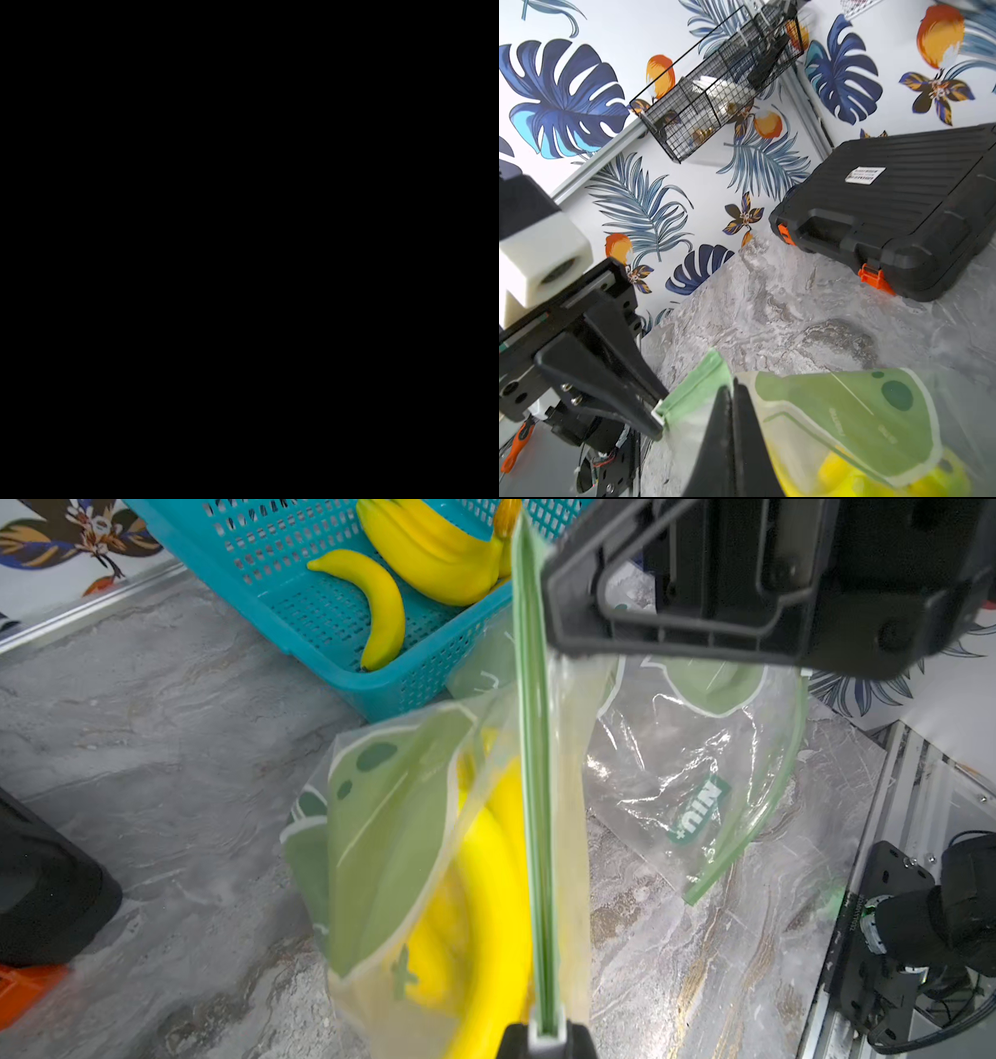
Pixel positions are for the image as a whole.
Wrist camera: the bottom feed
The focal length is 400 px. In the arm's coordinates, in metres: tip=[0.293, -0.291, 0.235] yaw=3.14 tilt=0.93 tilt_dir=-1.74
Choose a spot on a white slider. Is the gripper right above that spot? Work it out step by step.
White slider: pixel (546, 1047)
Where the gripper would land: (551, 1049)
Error right in the picture ≈ -0.004 m
Error up in the picture ≈ 0.000 m
Picture right, in the arm's axes = (cos(yaw), sin(yaw)) = (cos(3.14), sin(3.14)) = (-1.000, 0.002)
Picture up, in the arm's axes = (-sin(yaw), cos(yaw)) = (-0.002, -1.000)
Move = error right × picture right + error up × picture up = -0.004 × (-1.000, 0.002) + 0.000 × (-0.002, -1.000) = (0.004, 0.000) m
New position = tip + move = (0.293, -0.291) + (0.004, 0.000) = (0.297, -0.291) m
Length of the move = √(0.004² + 0.000²) = 0.004 m
Lined up (within 0.02 m)? 0.004 < 0.02, so yes
